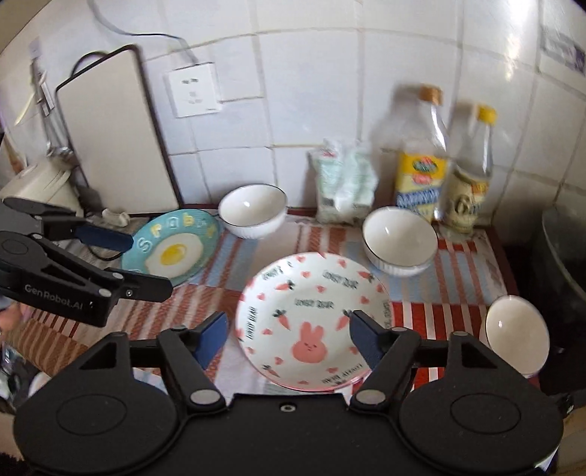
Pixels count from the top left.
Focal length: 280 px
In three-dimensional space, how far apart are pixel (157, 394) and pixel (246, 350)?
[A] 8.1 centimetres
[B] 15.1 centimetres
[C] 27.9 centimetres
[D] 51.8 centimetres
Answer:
C
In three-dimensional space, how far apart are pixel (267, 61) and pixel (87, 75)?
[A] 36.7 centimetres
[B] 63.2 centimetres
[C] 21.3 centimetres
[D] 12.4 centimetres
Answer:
A
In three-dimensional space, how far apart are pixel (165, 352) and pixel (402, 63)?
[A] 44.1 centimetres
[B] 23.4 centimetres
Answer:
A
